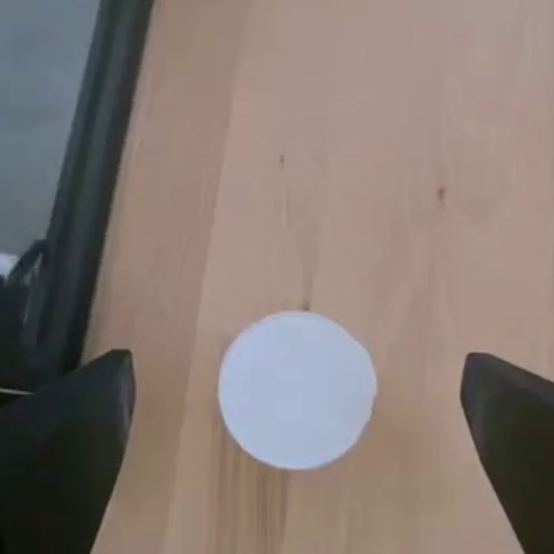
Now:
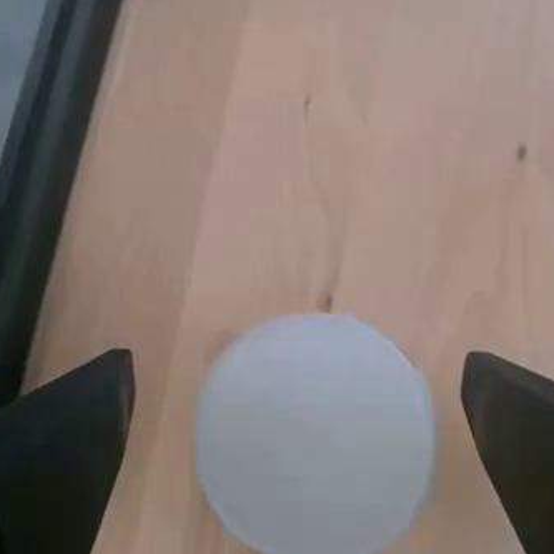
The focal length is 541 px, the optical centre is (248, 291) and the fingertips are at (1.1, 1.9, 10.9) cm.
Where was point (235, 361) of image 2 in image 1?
[241, 351]
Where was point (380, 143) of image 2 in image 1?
[337, 187]
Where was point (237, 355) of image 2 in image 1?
[242, 346]
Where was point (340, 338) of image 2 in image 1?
[313, 331]
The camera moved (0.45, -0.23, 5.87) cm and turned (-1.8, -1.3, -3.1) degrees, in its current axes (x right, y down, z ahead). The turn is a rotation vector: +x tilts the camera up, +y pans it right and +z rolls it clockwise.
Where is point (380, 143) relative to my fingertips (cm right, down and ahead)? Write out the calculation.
Match in image 1: (337, 187)
Lens distortion: small
Corrected for the turn = (337, 187) rotated by (1.8, 1.3, 3.1) degrees = (356, 174)
Disparity in y = 174 - 143 = 31 px
Pixels from centre = 174 - 291 = -117 px
Depth = (focal length * move down - pixels from centre * move ahead) / disparity = (541 * (-0.23) - (-117) * 5.87) / 31 = (-124.43 - (-686.79)) / 31 = 562.36 / 31 = 18.1 cm
Right of the camera = (x - centre x) * depth / focal length = (380 - 248) * 18.1 / 541 = 4.4 cm
Down from the camera = (y - centre y) * depth / focal length = (143 - 291) * 18.1 / 541 = -5.0 cm
Offset = (right, down, depth) - fingertips = (4.4, -5.0, 18.1) - (1.1, 1.9, 10.9) = (3.3, -6.9, 7.2) cm
Would closing now pinch that exact spot? no
